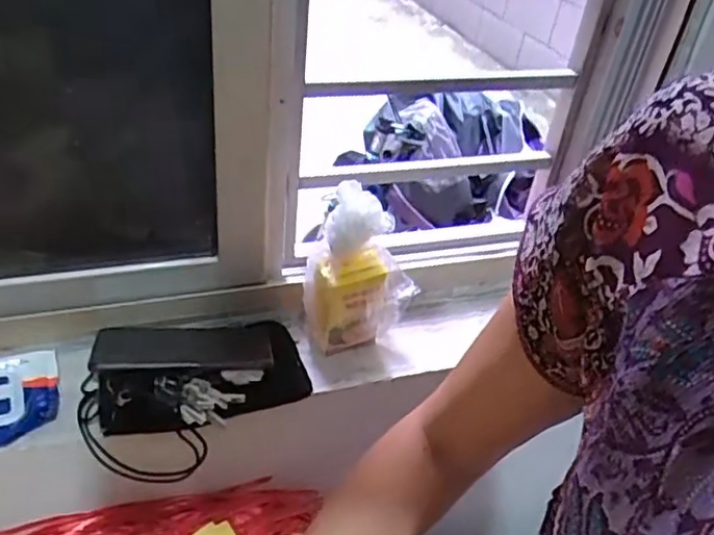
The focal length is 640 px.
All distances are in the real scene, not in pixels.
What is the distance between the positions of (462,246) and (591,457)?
2.078 feet

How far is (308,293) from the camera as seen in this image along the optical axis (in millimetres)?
675

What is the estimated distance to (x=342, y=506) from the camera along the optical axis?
43.1 cm

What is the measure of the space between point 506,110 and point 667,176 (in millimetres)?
1590

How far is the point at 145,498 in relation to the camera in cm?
67.2

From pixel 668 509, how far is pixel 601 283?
0.297ft

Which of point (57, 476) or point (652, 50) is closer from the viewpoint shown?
point (57, 476)

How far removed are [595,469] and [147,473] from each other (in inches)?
18.86

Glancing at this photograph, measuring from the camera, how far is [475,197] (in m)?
1.732

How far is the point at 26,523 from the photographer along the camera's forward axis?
2.084 ft

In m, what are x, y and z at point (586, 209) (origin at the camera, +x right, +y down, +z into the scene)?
(0.103, -0.026, 0.290)

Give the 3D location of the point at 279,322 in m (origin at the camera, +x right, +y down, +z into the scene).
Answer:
(-0.087, 0.061, 0.719)

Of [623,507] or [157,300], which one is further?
[157,300]

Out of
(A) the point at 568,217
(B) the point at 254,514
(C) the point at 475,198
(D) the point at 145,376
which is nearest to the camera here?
(A) the point at 568,217

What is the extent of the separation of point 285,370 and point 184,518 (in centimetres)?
18.9

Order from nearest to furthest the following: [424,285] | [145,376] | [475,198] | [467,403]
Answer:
[467,403], [145,376], [424,285], [475,198]

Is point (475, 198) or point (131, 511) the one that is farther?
point (475, 198)

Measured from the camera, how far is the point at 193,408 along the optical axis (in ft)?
1.931

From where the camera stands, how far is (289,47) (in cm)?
58.3

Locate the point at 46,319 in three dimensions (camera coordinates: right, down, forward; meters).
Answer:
(-0.299, 0.050, 0.619)

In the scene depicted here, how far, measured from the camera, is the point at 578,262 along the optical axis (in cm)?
29.7

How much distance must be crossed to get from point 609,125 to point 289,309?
429 mm

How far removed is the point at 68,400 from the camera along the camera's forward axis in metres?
0.612
